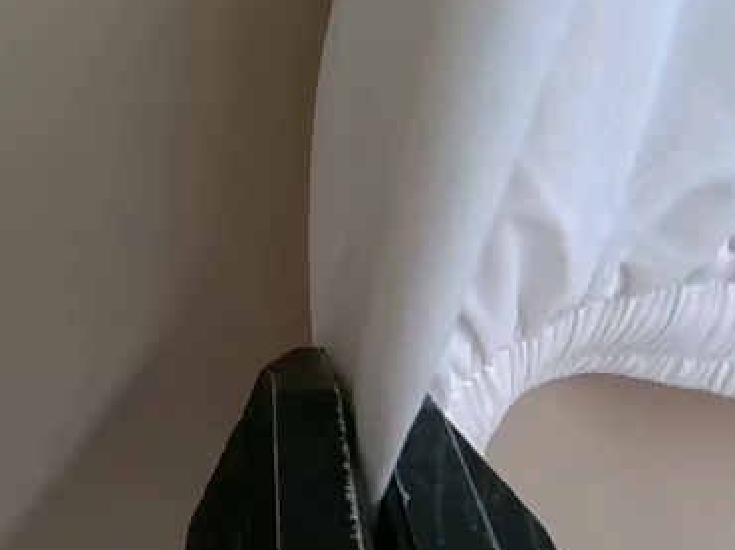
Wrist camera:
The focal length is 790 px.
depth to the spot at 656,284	0.128 meters
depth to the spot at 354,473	0.067 meters
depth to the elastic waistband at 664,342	0.140 meters
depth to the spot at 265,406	0.072 meters
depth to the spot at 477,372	0.102 meters
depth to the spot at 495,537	0.064 meters
